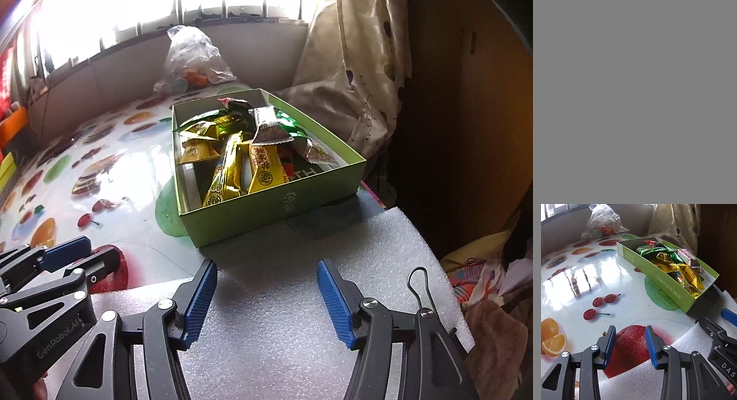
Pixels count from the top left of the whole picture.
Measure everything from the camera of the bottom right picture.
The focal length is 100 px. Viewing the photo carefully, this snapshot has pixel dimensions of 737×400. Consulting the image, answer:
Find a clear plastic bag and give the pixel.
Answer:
[602,222]

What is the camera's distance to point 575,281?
0.180 metres

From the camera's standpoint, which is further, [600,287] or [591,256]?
[591,256]

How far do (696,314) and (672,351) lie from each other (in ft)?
0.356

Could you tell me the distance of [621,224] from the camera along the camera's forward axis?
39.7cm

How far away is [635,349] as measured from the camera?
11.2 cm

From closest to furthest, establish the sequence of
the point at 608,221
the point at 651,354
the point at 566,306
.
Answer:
the point at 651,354, the point at 566,306, the point at 608,221

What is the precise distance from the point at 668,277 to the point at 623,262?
5.25 inches

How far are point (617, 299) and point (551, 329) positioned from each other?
4.91 inches

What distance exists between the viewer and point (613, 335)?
0.104 m

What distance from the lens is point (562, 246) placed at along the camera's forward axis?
37.0 cm

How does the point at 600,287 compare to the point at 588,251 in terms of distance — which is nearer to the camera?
the point at 600,287

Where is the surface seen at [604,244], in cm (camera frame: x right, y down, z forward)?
(-12.5, -21.8, 31.9)

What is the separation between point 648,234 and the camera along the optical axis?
601mm

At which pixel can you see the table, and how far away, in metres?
(568, 285), 0.172 metres

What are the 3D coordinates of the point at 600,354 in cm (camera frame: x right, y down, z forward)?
(-3.1, 4.3, 6.8)

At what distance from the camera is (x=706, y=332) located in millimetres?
116

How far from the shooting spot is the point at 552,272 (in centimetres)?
20.8

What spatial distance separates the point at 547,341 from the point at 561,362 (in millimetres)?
97
